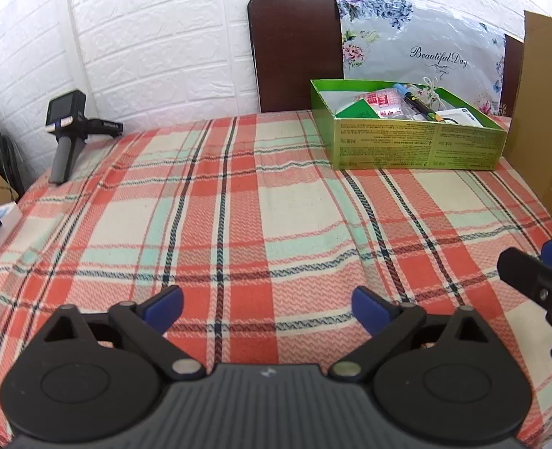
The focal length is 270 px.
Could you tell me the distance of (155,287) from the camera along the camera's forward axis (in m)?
0.213

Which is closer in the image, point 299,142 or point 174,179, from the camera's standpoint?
point 174,179

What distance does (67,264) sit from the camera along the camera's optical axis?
0.762 feet

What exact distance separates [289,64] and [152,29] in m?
0.281

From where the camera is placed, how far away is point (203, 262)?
9.17 inches

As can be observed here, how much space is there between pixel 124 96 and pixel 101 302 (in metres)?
0.467

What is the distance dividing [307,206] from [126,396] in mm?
248

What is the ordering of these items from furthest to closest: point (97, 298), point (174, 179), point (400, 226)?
point (174, 179), point (400, 226), point (97, 298)

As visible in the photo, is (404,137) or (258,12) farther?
(258,12)

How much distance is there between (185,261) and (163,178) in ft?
0.518

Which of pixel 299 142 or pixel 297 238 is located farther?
pixel 299 142

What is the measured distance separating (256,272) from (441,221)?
19.4cm

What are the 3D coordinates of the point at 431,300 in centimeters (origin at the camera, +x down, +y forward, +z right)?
(5.9, 18.4, 12.3)

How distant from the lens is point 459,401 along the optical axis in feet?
0.134

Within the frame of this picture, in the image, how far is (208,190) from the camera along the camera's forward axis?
31.3 cm

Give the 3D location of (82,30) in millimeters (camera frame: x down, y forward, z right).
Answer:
(-405, 345, -397)

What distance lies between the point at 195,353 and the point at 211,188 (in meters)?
0.199

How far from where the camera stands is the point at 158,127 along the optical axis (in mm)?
527

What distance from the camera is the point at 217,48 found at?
0.437 metres

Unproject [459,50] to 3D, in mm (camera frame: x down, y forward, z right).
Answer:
(-391, 415, 418)

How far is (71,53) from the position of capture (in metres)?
0.365

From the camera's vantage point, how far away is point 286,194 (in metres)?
0.294

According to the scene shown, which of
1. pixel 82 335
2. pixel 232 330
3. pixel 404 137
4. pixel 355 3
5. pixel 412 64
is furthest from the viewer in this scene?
pixel 412 64
